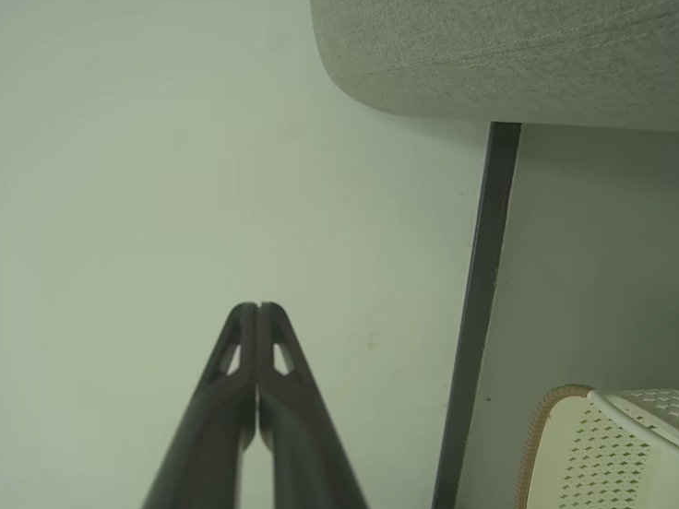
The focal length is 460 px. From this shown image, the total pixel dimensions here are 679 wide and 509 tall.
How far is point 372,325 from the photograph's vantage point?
2.379 feet

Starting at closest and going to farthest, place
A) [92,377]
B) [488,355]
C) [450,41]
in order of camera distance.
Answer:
1. [450,41]
2. [92,377]
3. [488,355]

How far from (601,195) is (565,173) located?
0.06 m

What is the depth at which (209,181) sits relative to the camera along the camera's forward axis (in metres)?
0.58

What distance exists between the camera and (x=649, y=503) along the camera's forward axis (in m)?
0.51

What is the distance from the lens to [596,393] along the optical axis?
1.336ft

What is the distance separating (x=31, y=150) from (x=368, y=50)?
410mm

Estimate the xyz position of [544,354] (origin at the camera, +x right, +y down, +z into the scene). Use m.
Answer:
(0.289, 0.143, 0.669)

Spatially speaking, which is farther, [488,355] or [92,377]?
[488,355]

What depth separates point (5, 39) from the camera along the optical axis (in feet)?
1.52

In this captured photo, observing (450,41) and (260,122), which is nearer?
(450,41)

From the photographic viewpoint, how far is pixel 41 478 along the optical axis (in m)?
0.64

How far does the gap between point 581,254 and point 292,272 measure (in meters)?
0.37

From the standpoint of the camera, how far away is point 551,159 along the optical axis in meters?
0.64

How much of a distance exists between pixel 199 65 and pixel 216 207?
16.9cm

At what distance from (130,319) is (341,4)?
1.560 ft

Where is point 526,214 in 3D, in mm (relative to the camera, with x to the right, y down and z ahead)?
(262, -55, 689)

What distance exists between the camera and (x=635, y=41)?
170 mm

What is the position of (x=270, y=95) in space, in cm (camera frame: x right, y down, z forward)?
(-8.5, -19.3, 56.8)

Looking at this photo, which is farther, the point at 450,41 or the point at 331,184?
the point at 331,184

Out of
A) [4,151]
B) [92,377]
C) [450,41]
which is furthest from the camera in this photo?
[92,377]

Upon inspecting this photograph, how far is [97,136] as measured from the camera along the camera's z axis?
0.52 meters

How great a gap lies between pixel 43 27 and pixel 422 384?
0.74 metres
